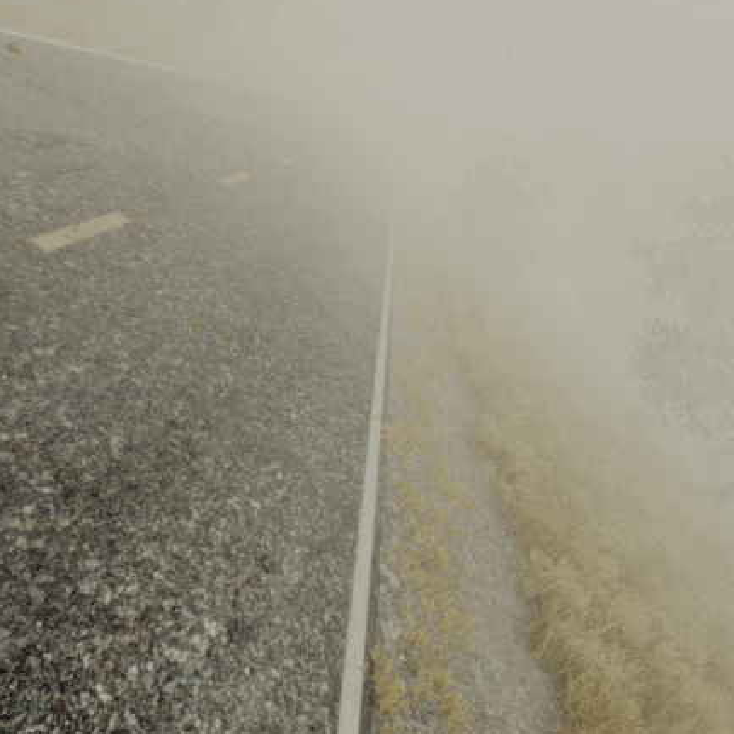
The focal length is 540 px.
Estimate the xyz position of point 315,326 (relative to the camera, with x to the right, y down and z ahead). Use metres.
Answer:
(-0.66, -0.59, 7.49)

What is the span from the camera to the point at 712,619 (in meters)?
9.24

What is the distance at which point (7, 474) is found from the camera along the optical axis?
10.4 ft

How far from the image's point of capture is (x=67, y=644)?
9.19 feet

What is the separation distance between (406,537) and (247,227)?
5289 millimetres

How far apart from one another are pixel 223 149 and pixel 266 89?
15479 millimetres

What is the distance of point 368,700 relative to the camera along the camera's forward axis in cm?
383

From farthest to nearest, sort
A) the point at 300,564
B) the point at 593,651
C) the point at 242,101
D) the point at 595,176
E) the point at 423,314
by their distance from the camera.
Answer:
1. the point at 595,176
2. the point at 242,101
3. the point at 423,314
4. the point at 593,651
5. the point at 300,564

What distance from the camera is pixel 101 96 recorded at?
865 centimetres

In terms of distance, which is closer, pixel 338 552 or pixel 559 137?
pixel 338 552

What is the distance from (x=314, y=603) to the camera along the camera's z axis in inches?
158

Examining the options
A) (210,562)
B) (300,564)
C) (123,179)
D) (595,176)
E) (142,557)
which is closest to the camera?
(142,557)

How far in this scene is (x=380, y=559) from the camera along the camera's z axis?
504 centimetres

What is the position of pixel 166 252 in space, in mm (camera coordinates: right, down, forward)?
(-2173, -1280, 6138)

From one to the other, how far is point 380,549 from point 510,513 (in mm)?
3101

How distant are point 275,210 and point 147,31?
955cm

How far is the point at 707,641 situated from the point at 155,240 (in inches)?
367

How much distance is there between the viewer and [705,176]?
29.6 m

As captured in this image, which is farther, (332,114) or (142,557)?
(332,114)

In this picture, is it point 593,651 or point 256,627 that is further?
point 593,651

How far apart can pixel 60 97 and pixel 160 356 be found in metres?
5.12
